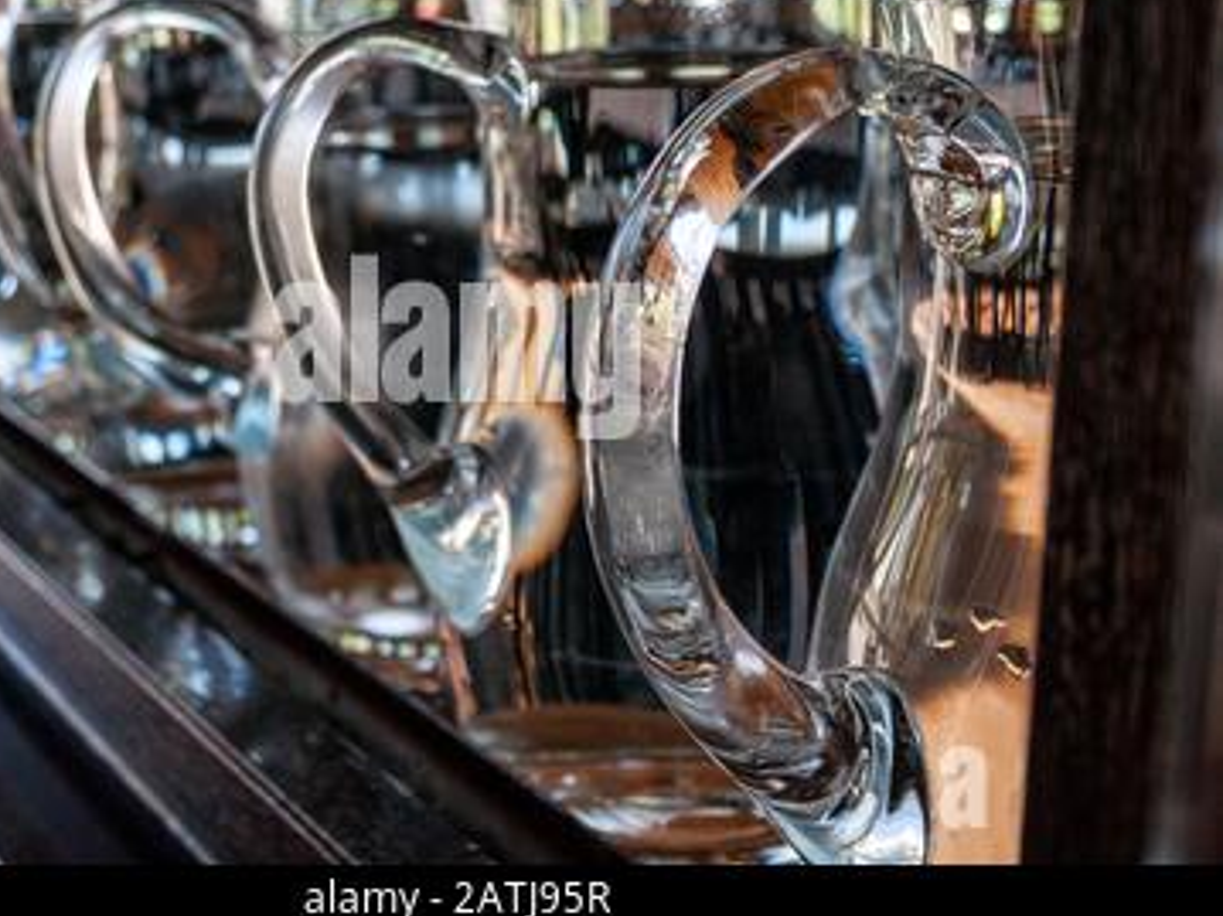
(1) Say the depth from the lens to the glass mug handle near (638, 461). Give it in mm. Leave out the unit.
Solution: 377
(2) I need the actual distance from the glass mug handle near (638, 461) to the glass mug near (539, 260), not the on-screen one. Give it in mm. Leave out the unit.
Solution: 103
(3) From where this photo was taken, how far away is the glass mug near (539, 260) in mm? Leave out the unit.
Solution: 475
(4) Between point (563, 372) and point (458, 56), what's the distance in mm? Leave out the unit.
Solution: 53
